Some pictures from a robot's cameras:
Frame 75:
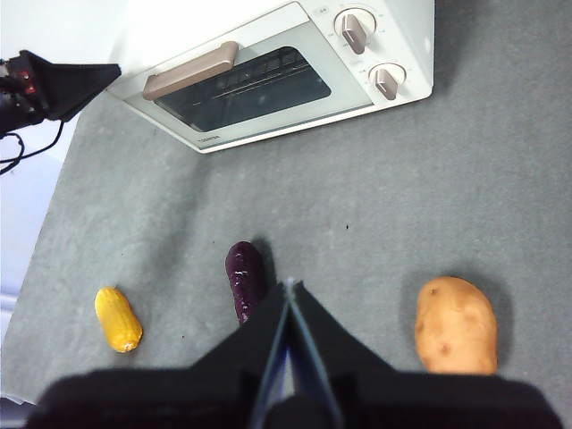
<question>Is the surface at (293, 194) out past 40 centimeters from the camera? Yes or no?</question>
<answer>yes</answer>
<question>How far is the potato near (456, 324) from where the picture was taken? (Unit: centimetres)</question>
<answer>about 32.3 centimeters</answer>
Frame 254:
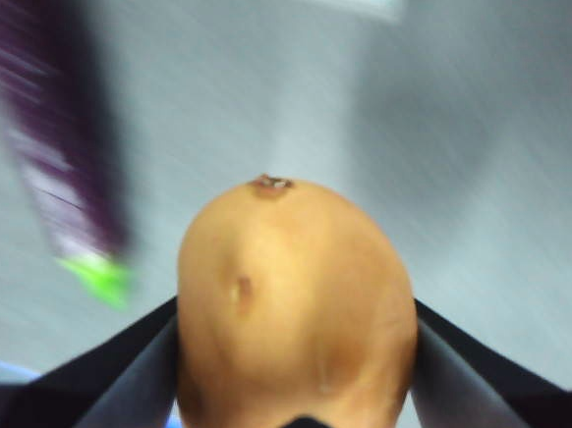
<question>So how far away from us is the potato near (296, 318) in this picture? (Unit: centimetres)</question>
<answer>about 8.3 centimeters</answer>
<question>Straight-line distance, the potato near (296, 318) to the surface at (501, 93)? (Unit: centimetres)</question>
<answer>about 17.9 centimeters</answer>
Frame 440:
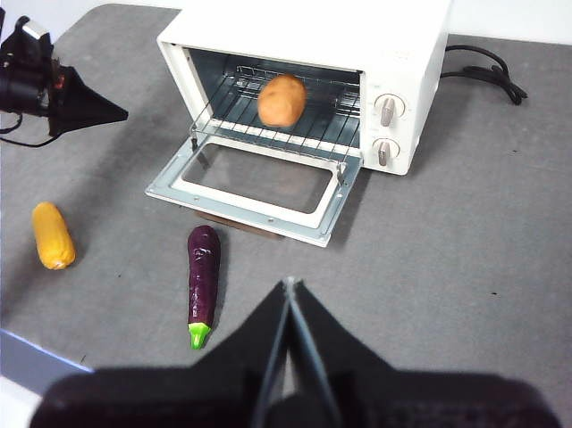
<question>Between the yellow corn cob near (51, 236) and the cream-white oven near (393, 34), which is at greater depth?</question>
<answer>the yellow corn cob</answer>
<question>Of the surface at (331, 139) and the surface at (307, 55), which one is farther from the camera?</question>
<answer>the surface at (331, 139)</answer>
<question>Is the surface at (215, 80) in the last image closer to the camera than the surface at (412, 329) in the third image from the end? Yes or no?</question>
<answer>no</answer>
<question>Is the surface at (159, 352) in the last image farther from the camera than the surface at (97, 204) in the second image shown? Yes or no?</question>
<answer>yes</answer>
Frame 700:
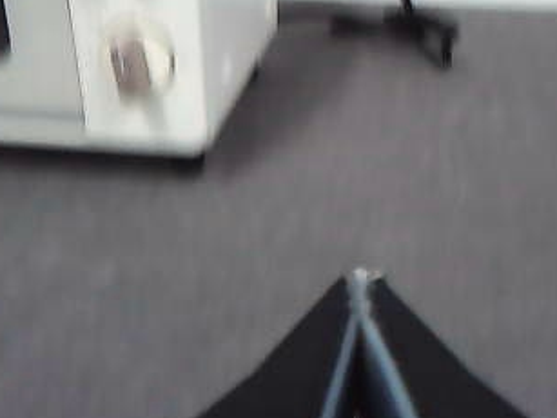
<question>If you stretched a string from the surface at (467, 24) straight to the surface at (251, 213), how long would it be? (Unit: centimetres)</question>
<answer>about 36.4 centimeters</answer>
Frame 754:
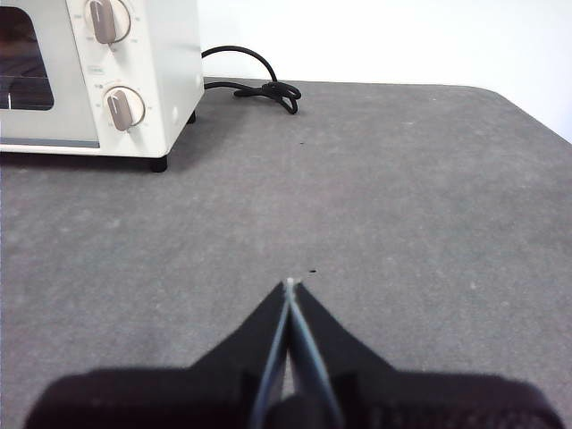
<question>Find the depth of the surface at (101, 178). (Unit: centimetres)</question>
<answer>about 42.0 centimeters</answer>
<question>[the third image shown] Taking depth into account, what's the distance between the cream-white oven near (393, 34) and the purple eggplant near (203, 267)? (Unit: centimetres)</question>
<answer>about 38.1 centimeters</answer>
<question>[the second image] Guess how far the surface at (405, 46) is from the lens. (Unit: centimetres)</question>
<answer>about 21.3 centimeters</answer>
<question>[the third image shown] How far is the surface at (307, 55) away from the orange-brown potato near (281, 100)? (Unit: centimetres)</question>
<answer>about 8.3 centimeters</answer>
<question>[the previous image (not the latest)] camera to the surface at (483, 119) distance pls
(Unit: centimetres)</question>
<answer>about 53.8 centimeters</answer>
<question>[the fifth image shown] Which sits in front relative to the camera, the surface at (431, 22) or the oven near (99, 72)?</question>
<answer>the oven near (99, 72)</answer>
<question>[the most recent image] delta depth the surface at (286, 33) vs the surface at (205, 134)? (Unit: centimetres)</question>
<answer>about 19.0 centimeters</answer>
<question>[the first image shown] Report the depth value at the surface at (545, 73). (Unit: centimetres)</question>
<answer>about 40.8 centimeters</answer>
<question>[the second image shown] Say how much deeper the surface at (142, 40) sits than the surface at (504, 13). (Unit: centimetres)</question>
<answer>about 3.1 centimeters</answer>
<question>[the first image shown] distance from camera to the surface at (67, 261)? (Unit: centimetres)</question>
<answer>about 80.1 centimeters</answer>
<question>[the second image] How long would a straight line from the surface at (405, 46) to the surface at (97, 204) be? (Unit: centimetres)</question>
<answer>about 17.2 centimeters</answer>
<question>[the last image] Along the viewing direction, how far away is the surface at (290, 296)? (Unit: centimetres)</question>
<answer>about 11.5 centimeters</answer>
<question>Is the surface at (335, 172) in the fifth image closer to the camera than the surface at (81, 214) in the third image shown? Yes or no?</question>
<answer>yes</answer>
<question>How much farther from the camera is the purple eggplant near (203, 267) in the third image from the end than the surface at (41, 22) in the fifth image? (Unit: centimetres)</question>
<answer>20.1 centimeters</answer>
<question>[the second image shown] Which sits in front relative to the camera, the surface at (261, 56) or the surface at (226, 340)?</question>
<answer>the surface at (226, 340)</answer>
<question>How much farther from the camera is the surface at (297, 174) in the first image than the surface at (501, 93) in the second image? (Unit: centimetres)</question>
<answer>33.7 centimeters</answer>
